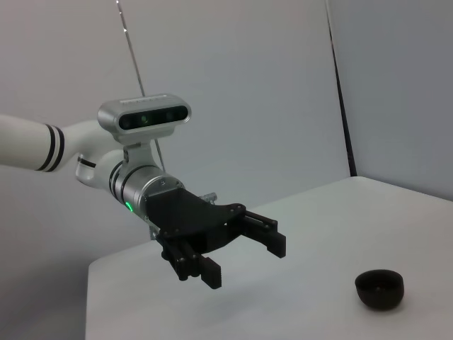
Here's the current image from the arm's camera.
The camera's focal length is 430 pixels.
Find the true width of the teacup at [379, 288]. In inches, please.
Answer: approximately 1.9 inches
What's the z-distance of the teacup at [379, 288] from the camera (inches)?
Answer: approximately 18.9 inches
